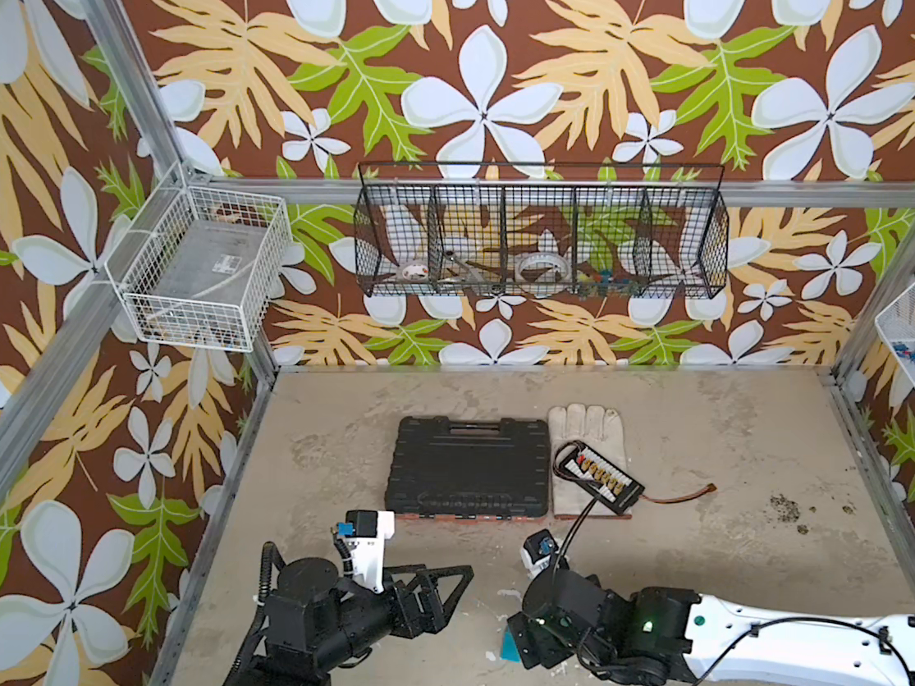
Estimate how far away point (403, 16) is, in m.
0.774
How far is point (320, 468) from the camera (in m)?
1.079
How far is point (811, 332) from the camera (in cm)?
119.9
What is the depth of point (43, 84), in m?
0.682
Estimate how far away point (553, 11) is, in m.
0.765
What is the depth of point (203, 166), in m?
0.935
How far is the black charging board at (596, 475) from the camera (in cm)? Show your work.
Physical size ≈ 16.7 cm
Endpoints: (556, 449), (637, 501)
Size in the image = sqrt((637 - 556)^2 + (501 - 449)^2) = 96 px
Focal length ≈ 600 px
Depth = focal length * physical size / size in the image = 600 * 16.7 / 96 = 104.4 cm
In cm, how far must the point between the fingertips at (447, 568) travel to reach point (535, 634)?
13.6
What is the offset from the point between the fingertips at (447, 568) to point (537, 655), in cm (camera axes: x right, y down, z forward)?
11.0, 8.7, -5.5
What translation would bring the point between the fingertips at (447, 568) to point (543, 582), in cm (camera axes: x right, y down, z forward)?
11.4, -1.6, -13.1
